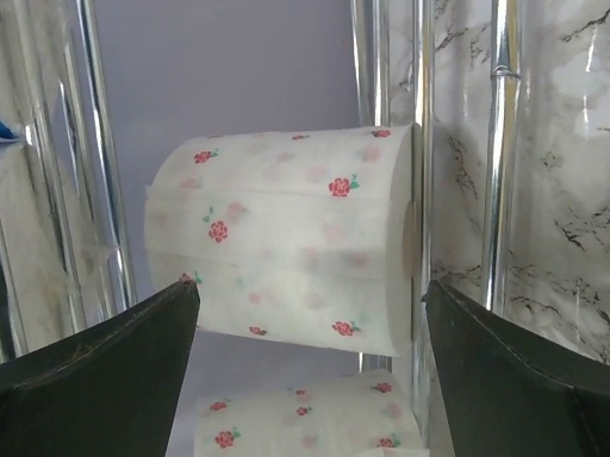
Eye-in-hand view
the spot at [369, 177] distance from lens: 7.4 inches
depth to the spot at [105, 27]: 13.4 inches
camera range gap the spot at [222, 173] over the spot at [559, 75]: 2.0 inches
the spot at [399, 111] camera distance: 11.8 inches
